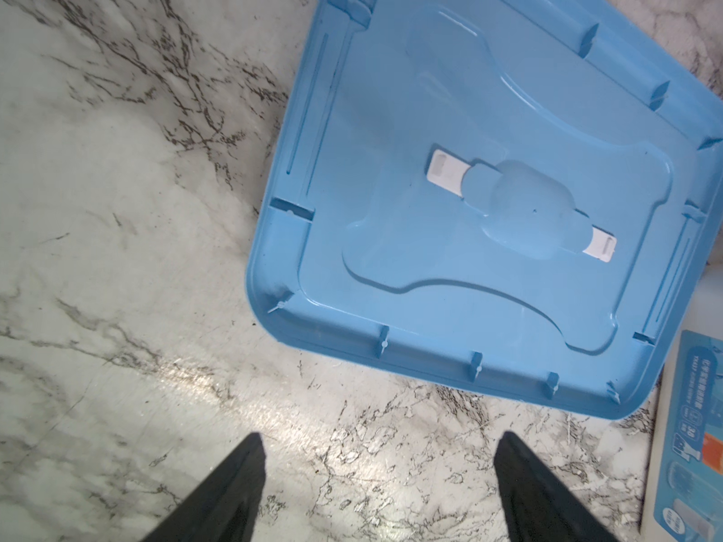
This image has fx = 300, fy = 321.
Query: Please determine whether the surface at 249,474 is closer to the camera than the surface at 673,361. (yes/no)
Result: Yes.
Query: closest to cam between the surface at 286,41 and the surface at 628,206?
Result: The surface at 286,41, by the look of it.
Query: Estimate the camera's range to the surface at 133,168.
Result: 16.4cm, roughly.
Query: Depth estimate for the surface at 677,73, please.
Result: About 20.7cm from the camera.
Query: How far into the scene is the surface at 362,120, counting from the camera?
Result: The depth is 17.6cm.
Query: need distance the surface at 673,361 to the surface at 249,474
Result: approx 35.2cm
